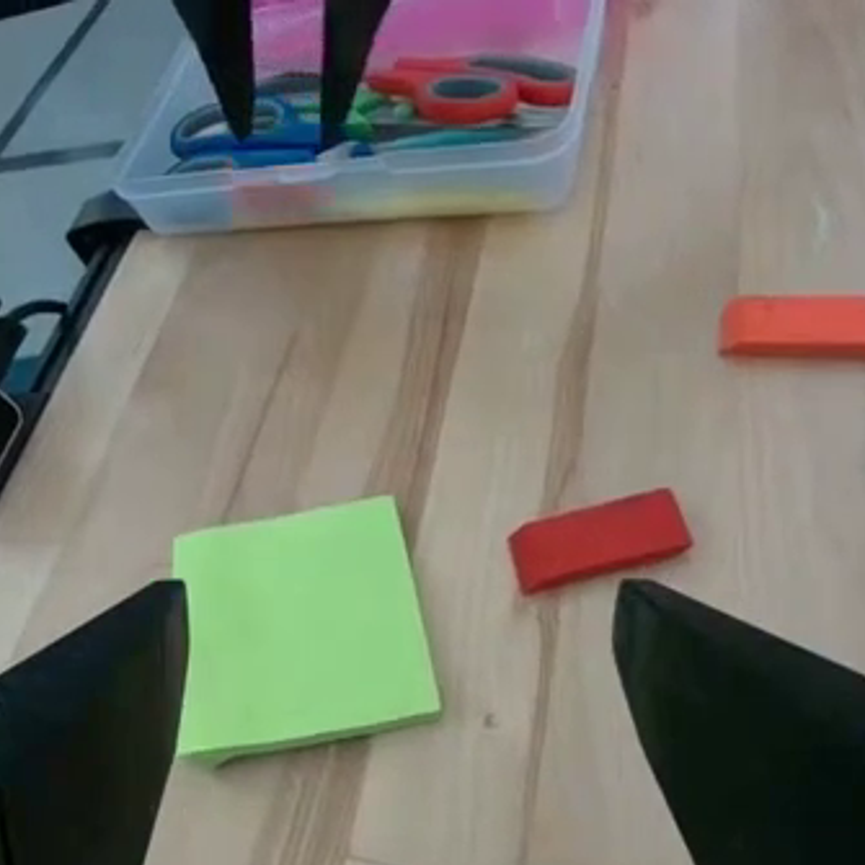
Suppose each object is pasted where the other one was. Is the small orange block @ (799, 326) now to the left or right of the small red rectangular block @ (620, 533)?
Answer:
left
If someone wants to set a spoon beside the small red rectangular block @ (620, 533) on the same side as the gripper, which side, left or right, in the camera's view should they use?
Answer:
left
